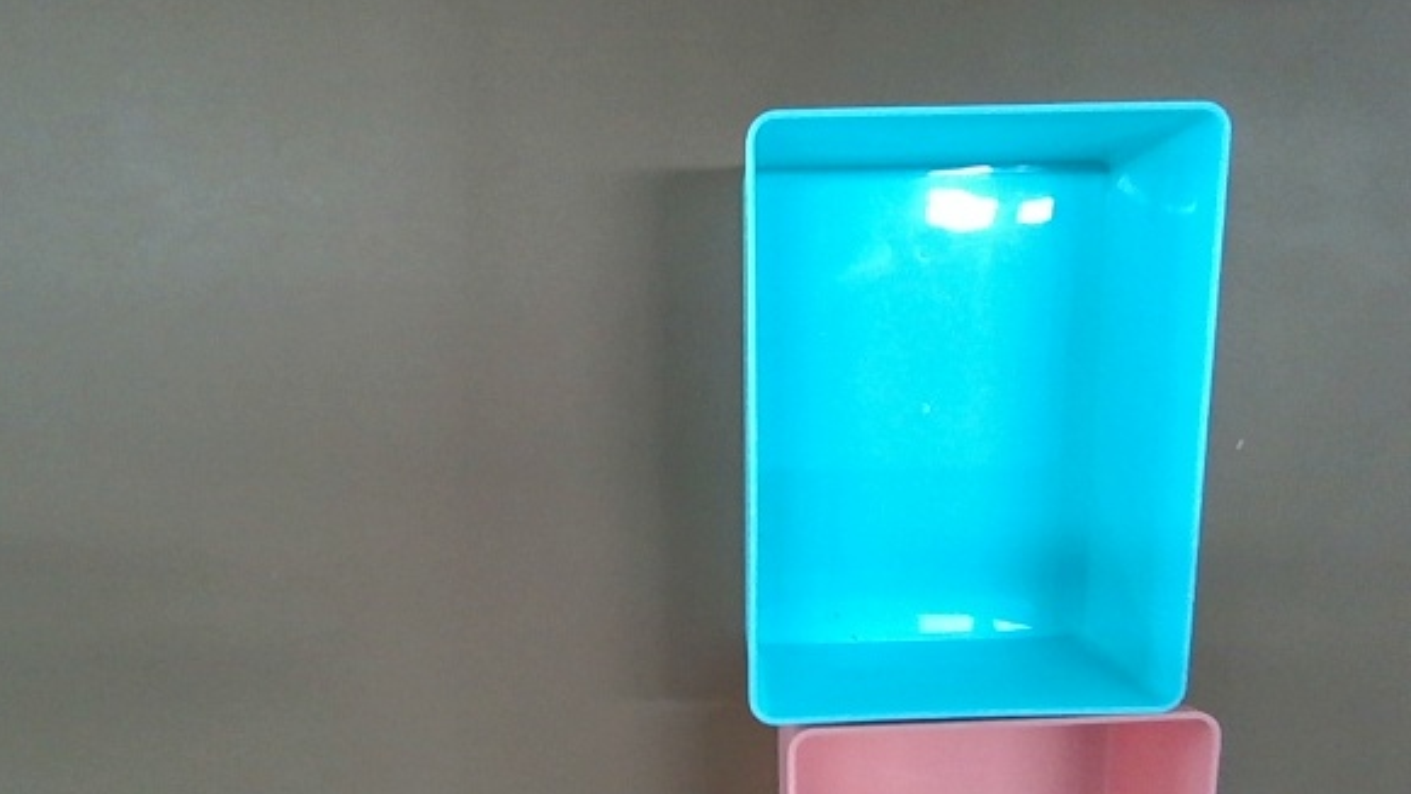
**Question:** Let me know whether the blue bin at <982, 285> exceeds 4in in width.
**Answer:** Yes

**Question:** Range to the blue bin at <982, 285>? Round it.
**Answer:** About 22in

